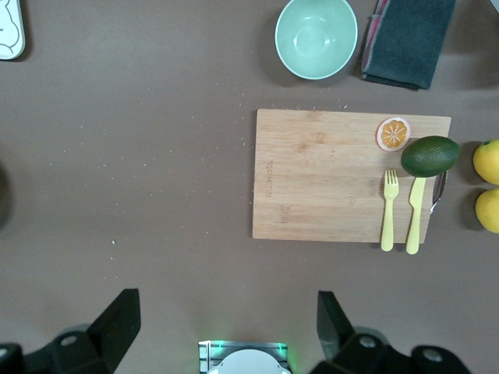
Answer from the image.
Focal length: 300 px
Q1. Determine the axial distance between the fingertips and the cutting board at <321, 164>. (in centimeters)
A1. 37.1 centimeters

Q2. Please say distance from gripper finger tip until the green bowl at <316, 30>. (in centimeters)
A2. 44.6 centimeters

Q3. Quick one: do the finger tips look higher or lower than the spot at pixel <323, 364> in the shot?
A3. higher

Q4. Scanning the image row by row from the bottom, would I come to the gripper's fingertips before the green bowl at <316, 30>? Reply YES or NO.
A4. YES

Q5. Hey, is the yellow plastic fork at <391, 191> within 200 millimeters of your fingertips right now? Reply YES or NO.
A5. NO

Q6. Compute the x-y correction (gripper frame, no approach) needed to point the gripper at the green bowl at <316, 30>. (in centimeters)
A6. 11.5 centimeters to the right; 26.9 centimeters up

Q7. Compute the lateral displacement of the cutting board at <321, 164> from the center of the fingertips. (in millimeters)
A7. 137 millimeters to the right

